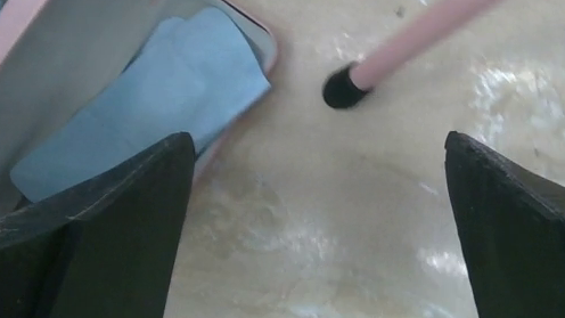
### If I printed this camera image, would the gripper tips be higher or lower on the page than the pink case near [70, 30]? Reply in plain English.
The gripper tips are lower in the camera image.

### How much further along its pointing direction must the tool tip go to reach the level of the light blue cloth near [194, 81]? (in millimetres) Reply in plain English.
The approach-axis offset between the TCP and the light blue cloth is 95 mm.

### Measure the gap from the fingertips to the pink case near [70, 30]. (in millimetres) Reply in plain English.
Distance from the claw tips to the pink case is estimated at 131 mm.

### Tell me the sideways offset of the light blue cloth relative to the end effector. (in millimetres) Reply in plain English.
The sideways correction needed to align the end effector with the light blue cloth is 64 mm left.

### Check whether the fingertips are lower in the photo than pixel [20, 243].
No.

